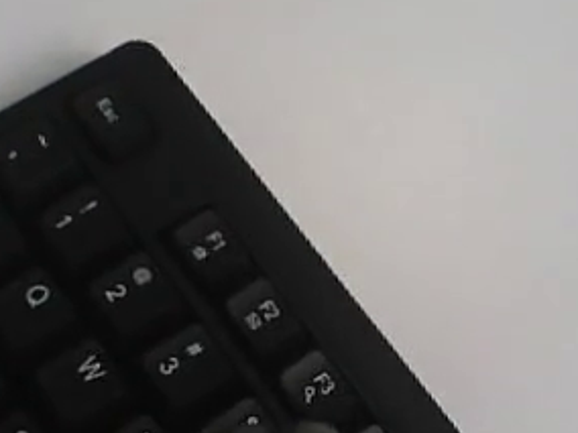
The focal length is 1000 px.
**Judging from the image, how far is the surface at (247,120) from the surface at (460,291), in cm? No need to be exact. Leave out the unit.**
7

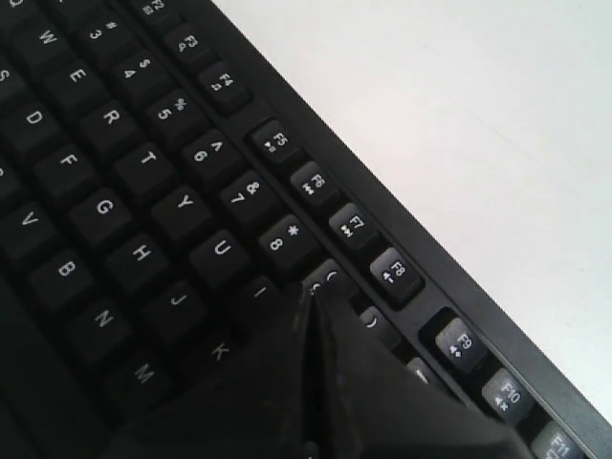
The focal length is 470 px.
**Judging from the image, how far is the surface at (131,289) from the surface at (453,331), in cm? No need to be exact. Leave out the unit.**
10

